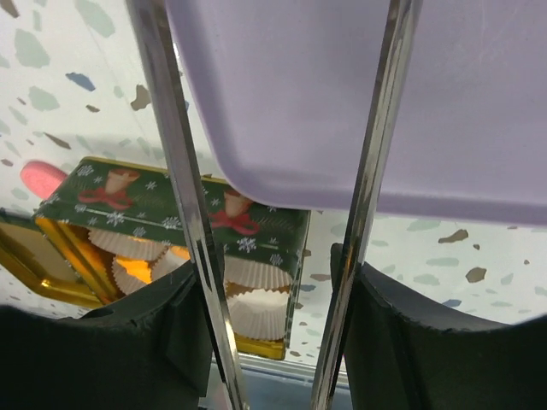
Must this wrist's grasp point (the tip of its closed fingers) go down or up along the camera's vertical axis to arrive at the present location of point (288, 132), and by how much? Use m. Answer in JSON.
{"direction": "up", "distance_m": 0.059}

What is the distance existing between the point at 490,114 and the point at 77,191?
9.15 inches

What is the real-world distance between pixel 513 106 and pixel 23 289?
627mm

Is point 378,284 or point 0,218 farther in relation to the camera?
point 0,218

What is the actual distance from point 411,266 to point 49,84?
0.864 ft

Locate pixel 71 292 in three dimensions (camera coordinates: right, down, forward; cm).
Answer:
(-28.4, 11.2, 45.2)

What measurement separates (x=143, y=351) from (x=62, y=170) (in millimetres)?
244

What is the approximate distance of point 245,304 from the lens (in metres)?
0.290

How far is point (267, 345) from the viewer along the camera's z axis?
0.315 m

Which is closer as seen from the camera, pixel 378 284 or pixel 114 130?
pixel 378 284

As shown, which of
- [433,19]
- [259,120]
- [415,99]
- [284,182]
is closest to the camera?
[433,19]

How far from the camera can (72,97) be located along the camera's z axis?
19.6cm

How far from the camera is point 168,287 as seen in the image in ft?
0.304

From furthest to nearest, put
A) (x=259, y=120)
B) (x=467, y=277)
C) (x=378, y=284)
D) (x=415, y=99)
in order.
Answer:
(x=467, y=277) → (x=259, y=120) → (x=415, y=99) → (x=378, y=284)

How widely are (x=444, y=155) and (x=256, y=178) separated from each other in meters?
0.103

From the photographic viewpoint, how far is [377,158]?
0.087 m

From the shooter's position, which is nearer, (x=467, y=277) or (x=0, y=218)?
(x=467, y=277)

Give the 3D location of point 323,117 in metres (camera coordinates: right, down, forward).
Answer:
(0.021, -0.046, 0.166)

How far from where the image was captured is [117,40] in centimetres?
16.2

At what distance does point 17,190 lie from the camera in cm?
29.0

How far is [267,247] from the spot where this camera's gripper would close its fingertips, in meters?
0.039

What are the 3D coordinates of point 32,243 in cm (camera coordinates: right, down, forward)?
(-27.1, 3.6, 36.3)

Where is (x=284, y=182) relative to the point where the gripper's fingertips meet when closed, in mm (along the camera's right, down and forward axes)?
(4, -35, 56)

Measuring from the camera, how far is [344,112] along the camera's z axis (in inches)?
6.36

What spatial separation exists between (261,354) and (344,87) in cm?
25.4

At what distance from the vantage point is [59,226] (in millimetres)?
225

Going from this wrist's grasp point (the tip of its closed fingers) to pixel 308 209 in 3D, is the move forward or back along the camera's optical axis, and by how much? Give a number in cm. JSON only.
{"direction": "forward", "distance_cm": 5.4}
